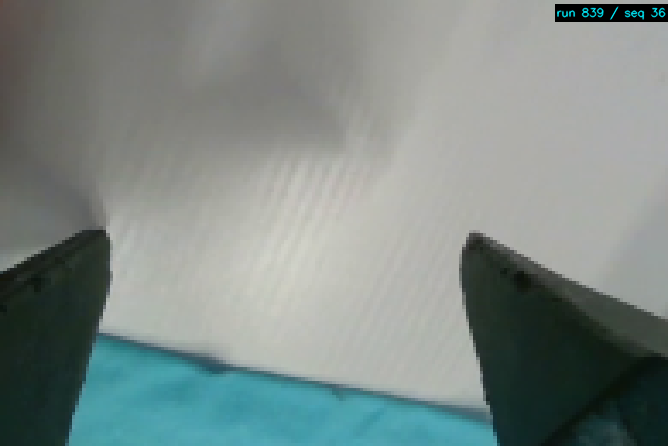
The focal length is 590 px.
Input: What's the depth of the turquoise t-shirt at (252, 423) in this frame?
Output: Its depth is about 0.201 meters.
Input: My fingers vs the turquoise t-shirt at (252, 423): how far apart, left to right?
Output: About 0.010 meters to the left, I think.
